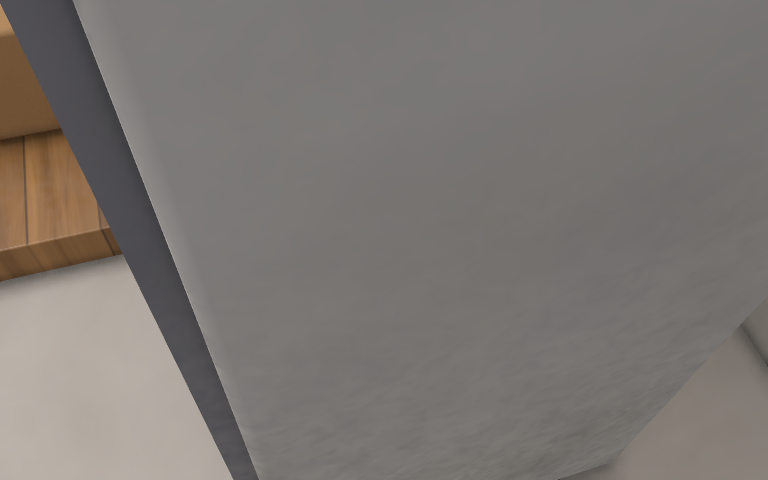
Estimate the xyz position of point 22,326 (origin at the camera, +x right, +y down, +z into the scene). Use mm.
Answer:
(-715, 171, 1421)

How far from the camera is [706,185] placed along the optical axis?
21.47 inches

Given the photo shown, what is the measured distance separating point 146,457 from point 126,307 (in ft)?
1.046

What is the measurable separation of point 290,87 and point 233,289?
17.1 centimetres

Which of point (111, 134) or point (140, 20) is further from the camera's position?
point (111, 134)

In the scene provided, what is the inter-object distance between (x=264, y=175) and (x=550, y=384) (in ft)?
1.784

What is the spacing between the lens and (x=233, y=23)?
0.302 metres

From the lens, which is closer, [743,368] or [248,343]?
[248,343]

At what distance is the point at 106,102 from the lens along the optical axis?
35.2 centimetres

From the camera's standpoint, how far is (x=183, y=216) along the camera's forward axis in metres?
0.392

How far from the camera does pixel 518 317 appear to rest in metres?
0.640

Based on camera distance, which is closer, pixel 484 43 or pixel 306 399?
pixel 484 43

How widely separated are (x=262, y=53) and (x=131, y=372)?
3.891ft

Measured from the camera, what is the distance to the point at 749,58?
1.415 feet

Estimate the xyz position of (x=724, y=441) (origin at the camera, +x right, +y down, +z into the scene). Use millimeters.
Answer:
(631, 373, 1330)

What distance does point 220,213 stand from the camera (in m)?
0.399

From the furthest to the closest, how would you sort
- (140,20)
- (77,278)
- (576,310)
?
(77,278) → (576,310) → (140,20)

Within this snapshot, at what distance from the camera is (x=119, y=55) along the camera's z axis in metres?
0.299

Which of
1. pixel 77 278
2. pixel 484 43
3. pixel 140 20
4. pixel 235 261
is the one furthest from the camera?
pixel 77 278

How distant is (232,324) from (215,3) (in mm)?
263

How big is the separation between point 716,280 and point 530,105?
0.413m

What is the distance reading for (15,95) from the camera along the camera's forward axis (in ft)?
4.820

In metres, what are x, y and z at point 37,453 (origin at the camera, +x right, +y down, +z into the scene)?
(-0.618, 0.381, 1.280)
